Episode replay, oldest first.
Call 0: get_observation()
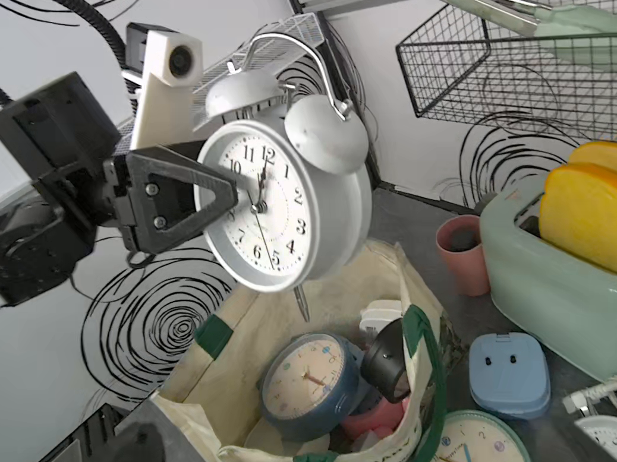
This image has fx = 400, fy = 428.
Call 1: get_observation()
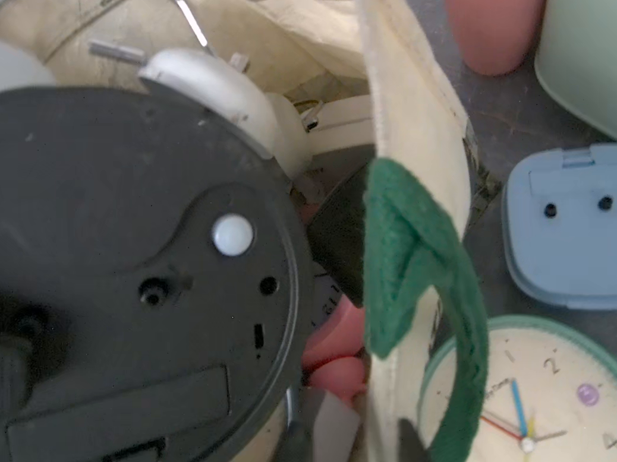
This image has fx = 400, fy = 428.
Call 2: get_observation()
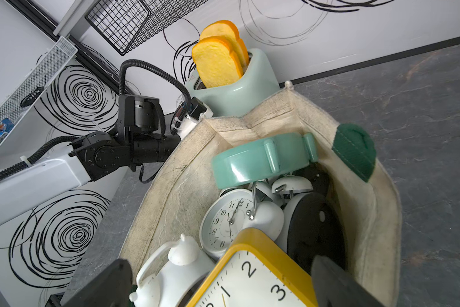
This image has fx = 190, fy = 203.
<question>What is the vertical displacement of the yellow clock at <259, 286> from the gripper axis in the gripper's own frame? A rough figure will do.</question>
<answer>68 mm down</answer>
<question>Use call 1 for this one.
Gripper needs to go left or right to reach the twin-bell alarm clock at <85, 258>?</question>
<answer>left</answer>
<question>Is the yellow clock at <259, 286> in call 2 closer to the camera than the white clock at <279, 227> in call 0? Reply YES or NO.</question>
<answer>YES</answer>
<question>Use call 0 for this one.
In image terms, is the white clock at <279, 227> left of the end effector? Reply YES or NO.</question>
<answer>YES</answer>
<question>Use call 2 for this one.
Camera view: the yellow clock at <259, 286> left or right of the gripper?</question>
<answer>right</answer>
